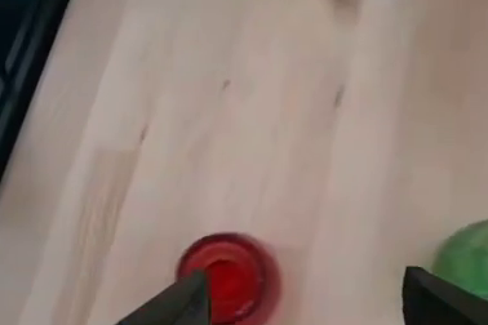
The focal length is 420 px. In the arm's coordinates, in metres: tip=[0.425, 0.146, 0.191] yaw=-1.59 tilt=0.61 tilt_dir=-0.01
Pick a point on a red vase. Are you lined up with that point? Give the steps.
Red vase: at (226, 284)
Going straight down, the gripper lands at: (280, 317)
Gap right in the image ≈ -0.029 m
Gap up in the image ≈ 0.012 m
Image right, in the arm's axes = (cos(yaw), sin(yaw)) = (cos(-1.59), sin(-1.59)) = (-0.019, -1.000)
Image up, in the arm's axes = (-sin(yaw), cos(yaw)) = (1.000, -0.019)
Move = gap right · image right + gap up · image up = -0.029 · (-0.019, -1.000) + 0.012 · (1.000, -0.019) = (0.013, 0.029) m
Goal = tip + move = (0.425, 0.146) + (0.013, 0.029) = (0.438, 0.175) m
Length of the move = √(0.013² + 0.029²) = 0.032 m
Lined up (within 0.02 m)? 0.032 ≥ 0.02, so no
